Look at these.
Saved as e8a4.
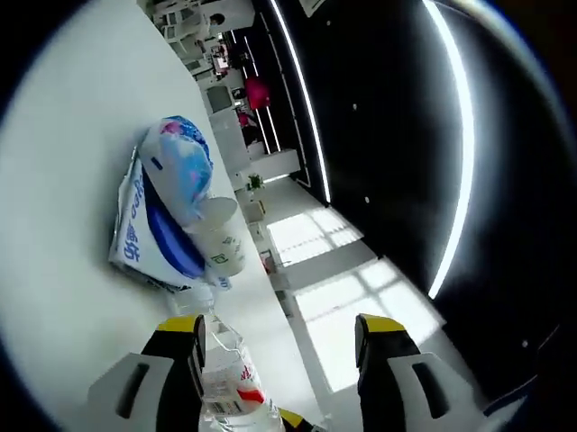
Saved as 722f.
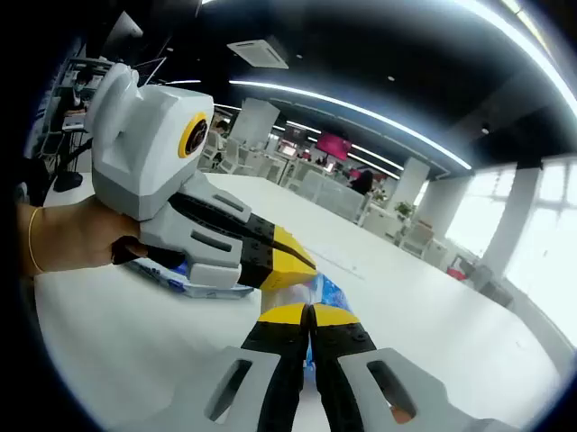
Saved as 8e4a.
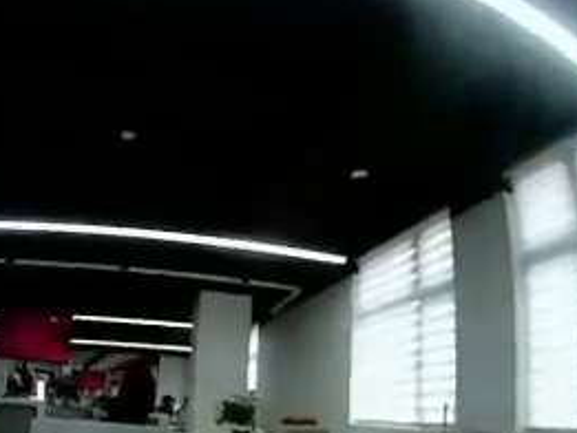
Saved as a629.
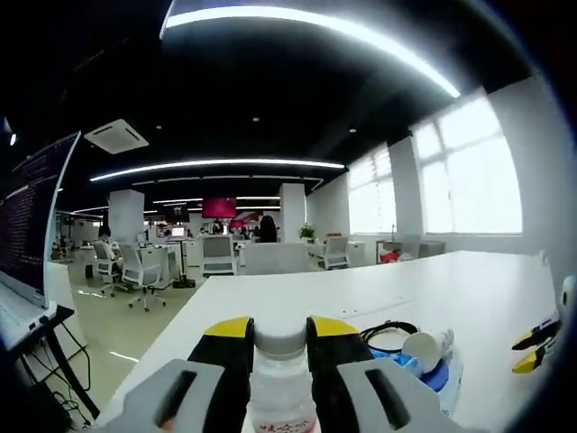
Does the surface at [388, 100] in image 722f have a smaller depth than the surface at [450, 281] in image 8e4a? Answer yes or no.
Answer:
Yes
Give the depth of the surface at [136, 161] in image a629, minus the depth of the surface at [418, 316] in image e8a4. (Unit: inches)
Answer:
56.0
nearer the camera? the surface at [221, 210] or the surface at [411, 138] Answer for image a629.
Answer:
surface at [411, 138]
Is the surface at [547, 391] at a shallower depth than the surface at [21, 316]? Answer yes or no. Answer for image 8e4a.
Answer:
Yes
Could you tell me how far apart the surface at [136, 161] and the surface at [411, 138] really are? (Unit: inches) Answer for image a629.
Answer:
233.7
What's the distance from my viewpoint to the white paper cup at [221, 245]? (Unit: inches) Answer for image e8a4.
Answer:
8.0
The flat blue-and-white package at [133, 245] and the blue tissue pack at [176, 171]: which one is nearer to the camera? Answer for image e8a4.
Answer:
flat blue-and-white package
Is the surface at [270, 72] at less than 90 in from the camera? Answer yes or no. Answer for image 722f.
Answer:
No
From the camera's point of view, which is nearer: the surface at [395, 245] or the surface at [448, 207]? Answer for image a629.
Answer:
surface at [448, 207]
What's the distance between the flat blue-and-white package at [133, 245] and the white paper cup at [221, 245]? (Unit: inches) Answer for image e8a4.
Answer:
4.3
